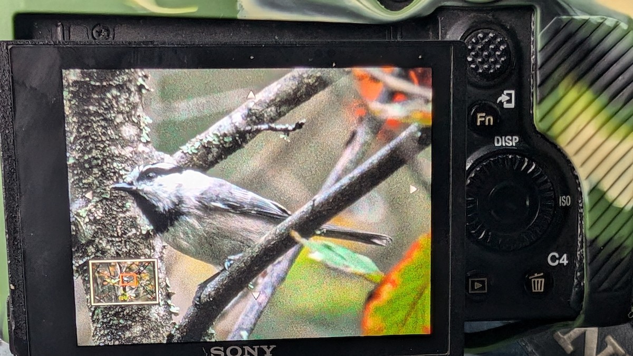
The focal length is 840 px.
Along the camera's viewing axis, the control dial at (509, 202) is 15.2 cm out.
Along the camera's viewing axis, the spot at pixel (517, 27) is 15.1 cm out.
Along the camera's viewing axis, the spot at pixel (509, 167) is 15.2 cm out.
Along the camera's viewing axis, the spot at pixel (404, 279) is 14.7 cm out.
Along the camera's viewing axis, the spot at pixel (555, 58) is 15.0 cm out.
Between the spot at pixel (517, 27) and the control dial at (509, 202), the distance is 3.2 cm.
